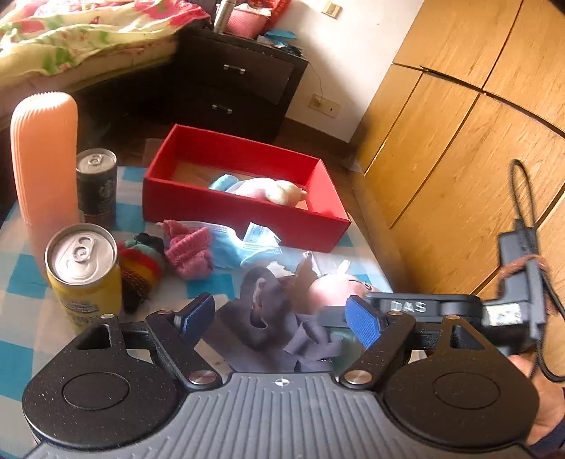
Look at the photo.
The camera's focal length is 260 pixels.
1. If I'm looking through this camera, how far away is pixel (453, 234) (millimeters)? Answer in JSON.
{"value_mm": 557}
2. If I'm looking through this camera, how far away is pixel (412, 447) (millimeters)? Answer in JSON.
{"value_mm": 35}
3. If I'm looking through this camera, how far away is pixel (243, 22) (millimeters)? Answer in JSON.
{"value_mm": 849}
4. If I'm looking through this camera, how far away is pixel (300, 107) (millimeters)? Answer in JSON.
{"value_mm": 1313}
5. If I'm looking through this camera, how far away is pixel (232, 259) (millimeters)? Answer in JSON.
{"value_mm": 298}
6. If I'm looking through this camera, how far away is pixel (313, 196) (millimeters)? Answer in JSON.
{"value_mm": 461}
